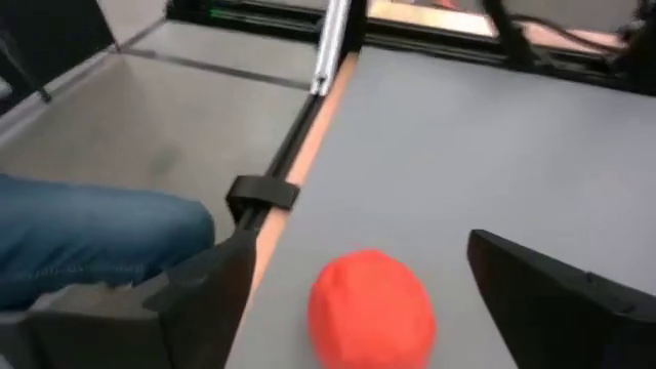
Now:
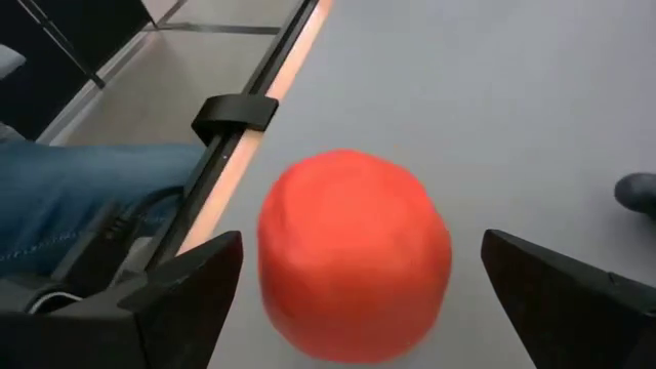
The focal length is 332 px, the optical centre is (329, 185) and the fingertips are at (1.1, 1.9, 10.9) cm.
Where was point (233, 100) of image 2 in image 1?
[258, 181]
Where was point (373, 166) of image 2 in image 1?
[397, 267]
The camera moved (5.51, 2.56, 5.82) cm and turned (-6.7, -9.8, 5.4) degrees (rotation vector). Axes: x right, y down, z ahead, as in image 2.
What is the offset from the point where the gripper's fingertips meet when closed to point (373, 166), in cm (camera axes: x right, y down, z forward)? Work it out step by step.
Match in image 1: (397, 267)
Lens distortion: small
Without the rotation = (397, 267) rotated by (6.7, 9.8, -5.4) degrees = (463, 220)
Parallax in x = 463 - 373 = 90 px
Pixels from centre = 463 - 329 = 134 px
Depth = (focal length · move right - pixels from centre · move ahead) / parallax = (332 · 5.51 - 134 · 5.82) / 90 = (1829.32 - 779.88) / 90 = 1049.44 / 90 = 11.7 cm
Right of the camera = (x - centre x) · depth / focal length = (373 - 329) · 11.7 / 332 = 1.6 cm
Down from the camera = (y - centre y) · depth / focal length = (166 - 185) · 11.7 / 332 = -0.7 cm
From the fingertips = (right, down, depth) - fingertips = (1.6, -0.7, 11.7) - (1.1, 1.9, 10.9) = (0.5, -2.6, 0.8) cm
Between the fingers? no
